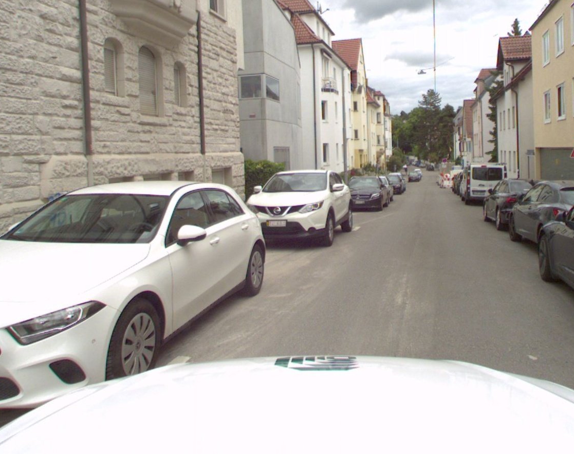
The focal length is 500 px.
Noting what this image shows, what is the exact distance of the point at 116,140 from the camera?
9.73 m

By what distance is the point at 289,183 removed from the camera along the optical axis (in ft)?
40.1

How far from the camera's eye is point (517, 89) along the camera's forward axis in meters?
29.6

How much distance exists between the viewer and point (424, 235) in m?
11.5

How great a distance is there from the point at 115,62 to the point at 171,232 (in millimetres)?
6962

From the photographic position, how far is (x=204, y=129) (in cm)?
1338

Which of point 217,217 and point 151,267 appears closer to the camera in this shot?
point 151,267

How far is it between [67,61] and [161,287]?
20.1 ft

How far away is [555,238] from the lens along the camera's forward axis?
6.51 metres

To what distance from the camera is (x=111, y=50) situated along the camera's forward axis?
9.82 meters

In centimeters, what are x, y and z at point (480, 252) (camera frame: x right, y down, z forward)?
(365, 46, 939)

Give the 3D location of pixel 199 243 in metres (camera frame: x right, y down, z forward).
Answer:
(-0.79, 0.14, 4.57)

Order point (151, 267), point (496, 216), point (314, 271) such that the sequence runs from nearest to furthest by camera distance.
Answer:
point (151, 267), point (314, 271), point (496, 216)

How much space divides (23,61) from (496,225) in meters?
11.9

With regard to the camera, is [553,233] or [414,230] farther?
[414,230]

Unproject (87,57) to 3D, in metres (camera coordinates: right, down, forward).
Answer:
(-3.53, -2.96, 8.67)

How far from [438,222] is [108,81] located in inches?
379

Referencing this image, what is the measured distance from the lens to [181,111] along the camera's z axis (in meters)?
12.1

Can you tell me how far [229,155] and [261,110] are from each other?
26.0 feet

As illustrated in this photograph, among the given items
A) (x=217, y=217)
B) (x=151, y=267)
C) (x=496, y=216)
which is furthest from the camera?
(x=496, y=216)

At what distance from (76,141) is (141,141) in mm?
1998

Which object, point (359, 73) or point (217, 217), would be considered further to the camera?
point (359, 73)

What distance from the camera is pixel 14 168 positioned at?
24.4 ft
